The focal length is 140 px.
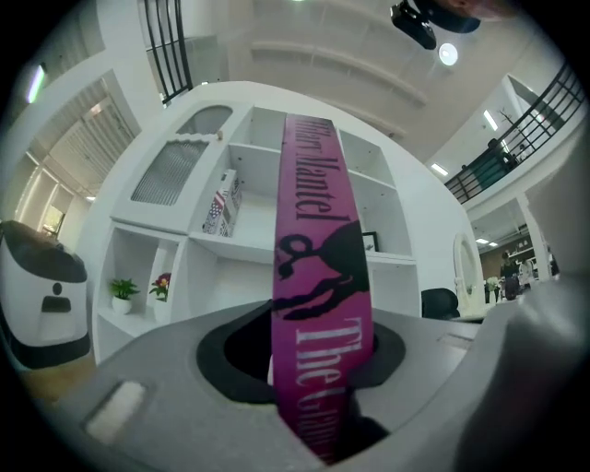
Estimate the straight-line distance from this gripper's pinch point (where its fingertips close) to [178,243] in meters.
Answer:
0.319

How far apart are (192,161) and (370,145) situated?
2.625 feet

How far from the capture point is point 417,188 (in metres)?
0.962

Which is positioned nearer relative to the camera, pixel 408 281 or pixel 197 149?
pixel 197 149

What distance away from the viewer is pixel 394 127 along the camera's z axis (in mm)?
3252

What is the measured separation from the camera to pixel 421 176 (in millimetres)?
1065

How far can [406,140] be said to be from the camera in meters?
3.346

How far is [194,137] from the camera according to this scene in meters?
0.351

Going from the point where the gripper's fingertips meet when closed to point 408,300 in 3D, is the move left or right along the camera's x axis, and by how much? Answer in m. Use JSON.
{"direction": "right", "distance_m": 0.395}

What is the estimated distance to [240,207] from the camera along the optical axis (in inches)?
22.82

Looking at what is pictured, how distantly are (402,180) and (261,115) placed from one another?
3.718 ft

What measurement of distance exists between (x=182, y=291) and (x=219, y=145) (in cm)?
42.8

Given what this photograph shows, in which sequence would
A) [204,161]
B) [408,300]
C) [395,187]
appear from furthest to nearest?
1. [395,187]
2. [408,300]
3. [204,161]

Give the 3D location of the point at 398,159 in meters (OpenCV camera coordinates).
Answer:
(0.990, -0.715, 1.076)

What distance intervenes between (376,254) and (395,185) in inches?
14.44

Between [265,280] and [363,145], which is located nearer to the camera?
[265,280]

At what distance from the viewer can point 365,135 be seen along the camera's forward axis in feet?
3.677

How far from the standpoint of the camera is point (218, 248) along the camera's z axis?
1.172ft

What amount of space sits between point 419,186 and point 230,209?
58.78 inches

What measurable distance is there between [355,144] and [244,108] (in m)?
0.566

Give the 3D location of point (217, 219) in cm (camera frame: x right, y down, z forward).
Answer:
(-22.6, -3.9, 36.5)

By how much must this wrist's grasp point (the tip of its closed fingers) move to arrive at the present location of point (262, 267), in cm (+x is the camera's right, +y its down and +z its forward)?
(-14.3, 8.2, 42.2)

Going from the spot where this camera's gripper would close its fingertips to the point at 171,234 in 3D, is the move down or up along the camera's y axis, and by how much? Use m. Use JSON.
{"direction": "up", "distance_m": 0.051}

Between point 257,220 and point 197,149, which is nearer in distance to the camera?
point 197,149

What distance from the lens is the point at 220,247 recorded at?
342 mm

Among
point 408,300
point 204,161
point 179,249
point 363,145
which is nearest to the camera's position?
point 179,249

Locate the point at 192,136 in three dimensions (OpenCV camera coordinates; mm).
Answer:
(-355, -330, 350)
